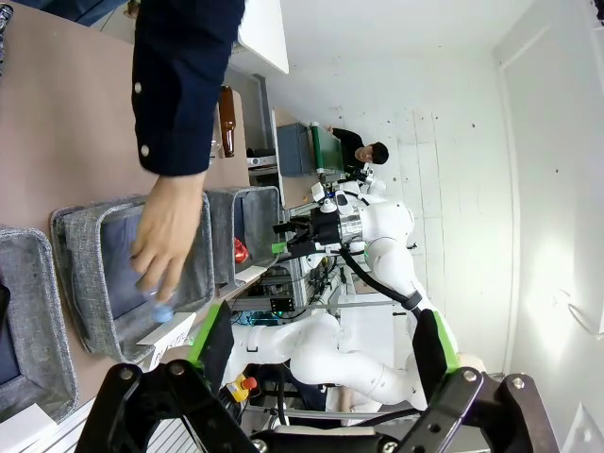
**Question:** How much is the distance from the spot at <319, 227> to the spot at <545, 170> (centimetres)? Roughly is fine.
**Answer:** 230cm

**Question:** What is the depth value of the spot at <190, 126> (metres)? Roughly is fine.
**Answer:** 0.33m

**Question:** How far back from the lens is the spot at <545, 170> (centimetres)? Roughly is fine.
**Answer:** 212cm

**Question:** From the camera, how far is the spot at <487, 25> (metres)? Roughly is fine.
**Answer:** 2.07m

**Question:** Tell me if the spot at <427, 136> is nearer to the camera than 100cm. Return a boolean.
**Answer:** false

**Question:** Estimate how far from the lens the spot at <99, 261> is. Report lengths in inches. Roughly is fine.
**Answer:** 14in

